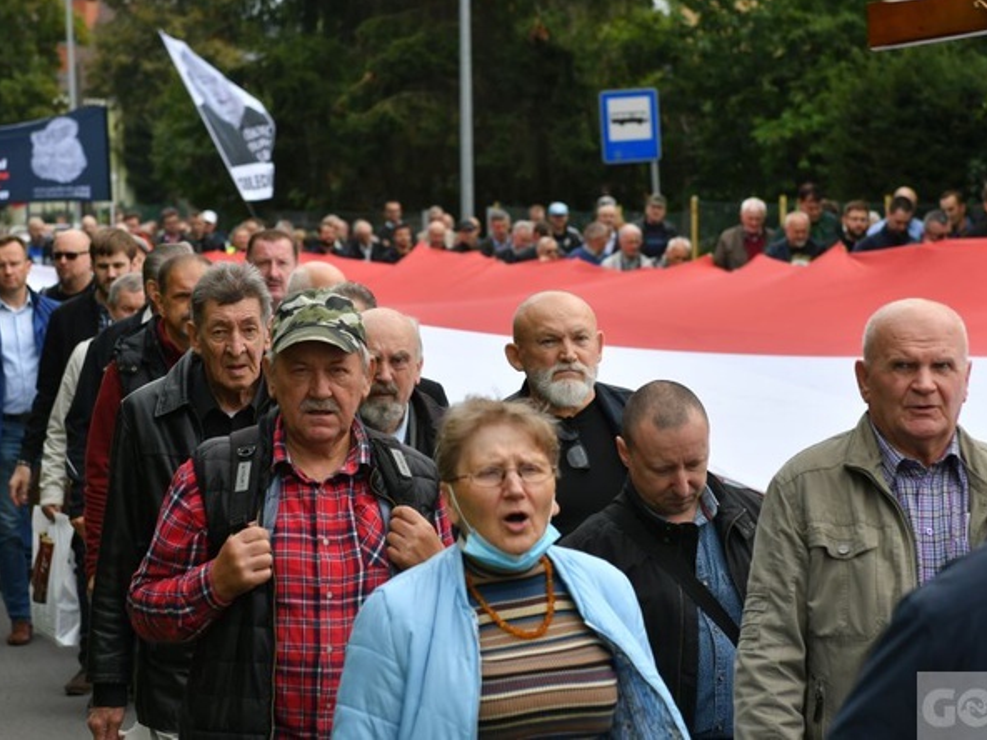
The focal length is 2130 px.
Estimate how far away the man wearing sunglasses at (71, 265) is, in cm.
1089.8
